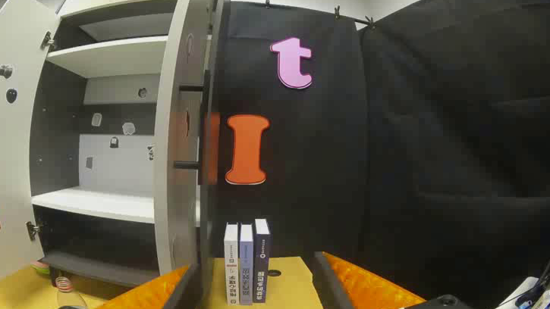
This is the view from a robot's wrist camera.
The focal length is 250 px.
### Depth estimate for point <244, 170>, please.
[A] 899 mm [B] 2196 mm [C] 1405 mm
[A]

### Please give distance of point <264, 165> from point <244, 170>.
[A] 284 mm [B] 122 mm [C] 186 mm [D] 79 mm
[D]

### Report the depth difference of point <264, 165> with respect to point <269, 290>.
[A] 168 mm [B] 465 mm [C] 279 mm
[C]

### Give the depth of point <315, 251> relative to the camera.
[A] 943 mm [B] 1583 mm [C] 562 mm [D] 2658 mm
[A]

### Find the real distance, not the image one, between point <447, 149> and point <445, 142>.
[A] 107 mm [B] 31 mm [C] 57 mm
[B]

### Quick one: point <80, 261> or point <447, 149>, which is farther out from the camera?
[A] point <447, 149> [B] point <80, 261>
[A]

